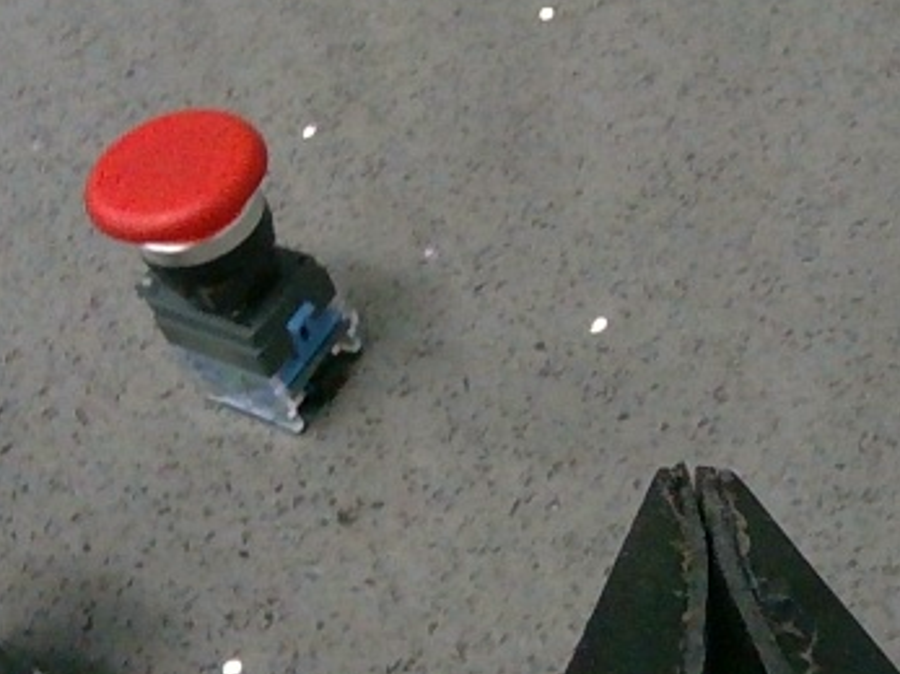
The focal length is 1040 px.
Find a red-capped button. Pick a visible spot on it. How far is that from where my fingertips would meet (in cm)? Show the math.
Where the fingertips would meet: at (655, 500), depth ≈ 10.0 cm
Red-capped button: at (177, 177), depth ≈ 22.3 cm
Ahead = object depth - fingertip depth = 22.3 - 10.0 = 12.3 cm
Right of the fingertips ≈ -9.4 cm
Down from the fingertips ≈ -4.2 cm
Total distance = √(ahead² + right² + down²) = √(12.3² + (-9.4)² + (-4.2)²) = 16.0 cm
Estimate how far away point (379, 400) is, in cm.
26.9
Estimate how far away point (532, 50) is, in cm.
36.7
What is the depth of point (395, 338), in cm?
28.3
